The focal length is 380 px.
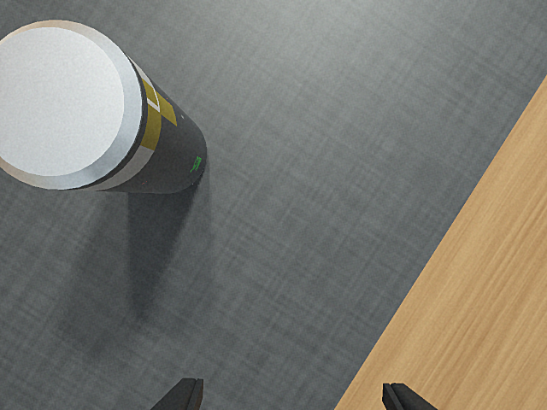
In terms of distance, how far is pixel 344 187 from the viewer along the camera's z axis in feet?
0.825

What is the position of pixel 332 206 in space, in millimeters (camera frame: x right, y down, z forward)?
(39, 1, 252)

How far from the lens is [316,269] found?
0.252 meters

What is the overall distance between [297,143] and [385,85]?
0.069 meters

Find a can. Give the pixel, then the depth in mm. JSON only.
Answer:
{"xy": [90, 116], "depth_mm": 116}

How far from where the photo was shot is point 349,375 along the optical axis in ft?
0.834

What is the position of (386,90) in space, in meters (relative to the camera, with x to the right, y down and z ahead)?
(0.074, -0.075, 0.251)

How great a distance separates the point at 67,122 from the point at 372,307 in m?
0.209

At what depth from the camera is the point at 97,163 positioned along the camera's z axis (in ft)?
0.384

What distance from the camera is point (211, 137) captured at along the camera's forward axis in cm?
25.0

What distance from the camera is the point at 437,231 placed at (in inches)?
9.95

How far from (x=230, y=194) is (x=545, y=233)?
21.0 cm

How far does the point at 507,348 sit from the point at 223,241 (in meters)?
0.202

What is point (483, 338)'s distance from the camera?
25.5 centimetres

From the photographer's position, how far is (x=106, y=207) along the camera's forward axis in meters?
0.250
